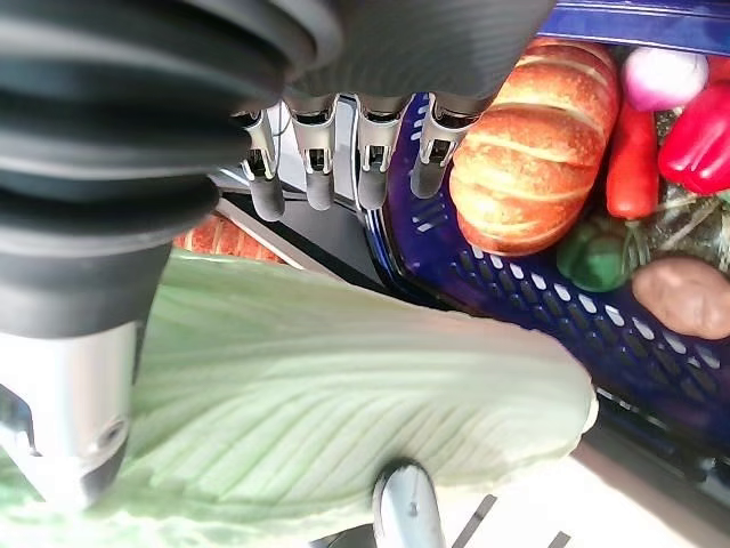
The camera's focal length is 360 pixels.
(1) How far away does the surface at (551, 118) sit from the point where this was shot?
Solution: It's 32.5 centimeters away.
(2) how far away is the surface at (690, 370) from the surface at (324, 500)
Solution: Just about 44.3 centimeters.
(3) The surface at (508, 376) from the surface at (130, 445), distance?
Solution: Somewhere around 11.9 centimeters.
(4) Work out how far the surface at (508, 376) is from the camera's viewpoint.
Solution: Roughly 13.2 centimeters.
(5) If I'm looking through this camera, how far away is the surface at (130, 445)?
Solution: Looks like 8.6 centimeters.
